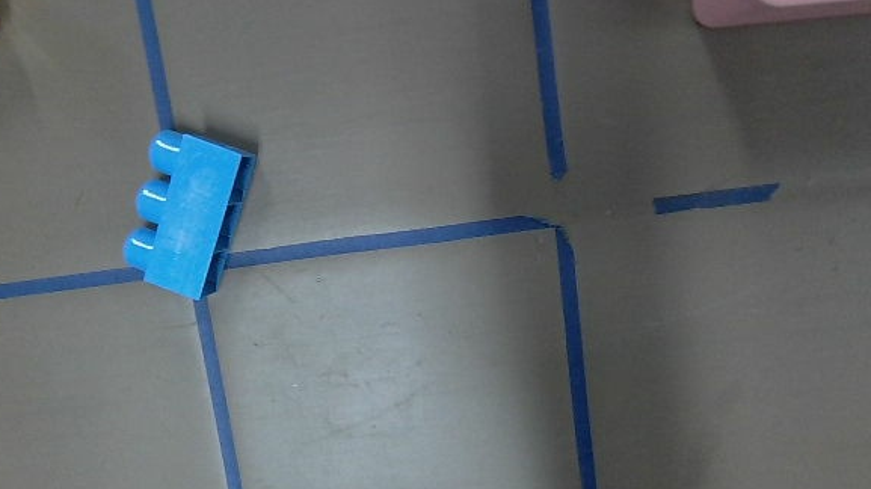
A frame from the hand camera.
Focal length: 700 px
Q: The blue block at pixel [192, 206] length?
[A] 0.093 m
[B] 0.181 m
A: [A] 0.093 m
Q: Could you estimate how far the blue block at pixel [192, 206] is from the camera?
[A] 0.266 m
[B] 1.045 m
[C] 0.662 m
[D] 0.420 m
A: [D] 0.420 m
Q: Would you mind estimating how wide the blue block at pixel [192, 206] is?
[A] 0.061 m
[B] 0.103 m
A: [A] 0.061 m
